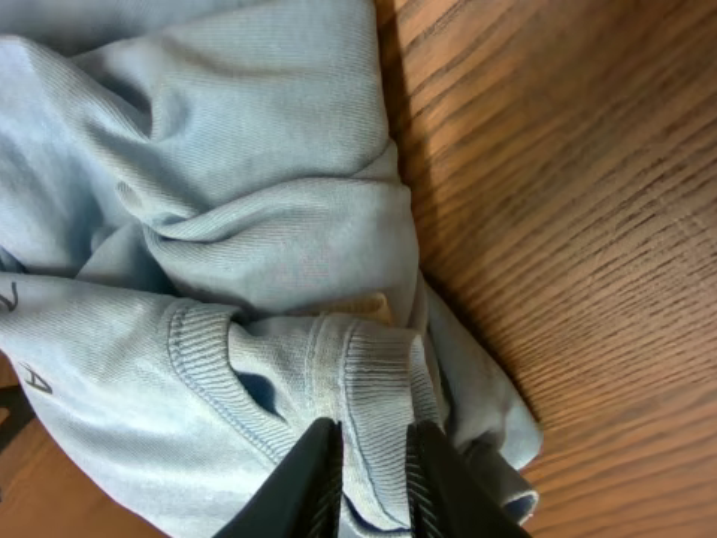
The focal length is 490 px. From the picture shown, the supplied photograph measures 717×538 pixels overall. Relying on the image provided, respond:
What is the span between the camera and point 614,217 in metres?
0.13

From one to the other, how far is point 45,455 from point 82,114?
1.274 feet

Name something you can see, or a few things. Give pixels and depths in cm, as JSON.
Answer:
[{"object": "shirt", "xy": [197, 180], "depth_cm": 13.6}]

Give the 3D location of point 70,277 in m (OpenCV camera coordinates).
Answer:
(-0.094, 0.003, 0.161)

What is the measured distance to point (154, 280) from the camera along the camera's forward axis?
0.15m

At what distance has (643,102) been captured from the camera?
0.11m

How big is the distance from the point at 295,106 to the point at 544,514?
0.676 feet

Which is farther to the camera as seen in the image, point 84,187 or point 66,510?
point 66,510

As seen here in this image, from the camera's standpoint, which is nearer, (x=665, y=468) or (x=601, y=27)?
(x=601, y=27)

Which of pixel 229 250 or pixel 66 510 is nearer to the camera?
pixel 229 250

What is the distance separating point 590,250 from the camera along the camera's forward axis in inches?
5.43

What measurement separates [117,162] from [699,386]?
0.19 meters

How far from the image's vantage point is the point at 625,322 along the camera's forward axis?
147mm

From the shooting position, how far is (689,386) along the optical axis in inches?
5.98

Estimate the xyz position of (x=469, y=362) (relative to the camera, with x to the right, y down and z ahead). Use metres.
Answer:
(0.036, 0.030, 0.155)

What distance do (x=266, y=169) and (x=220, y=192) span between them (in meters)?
0.02

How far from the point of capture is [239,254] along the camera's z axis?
133 mm

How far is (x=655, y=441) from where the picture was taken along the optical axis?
17.0 centimetres
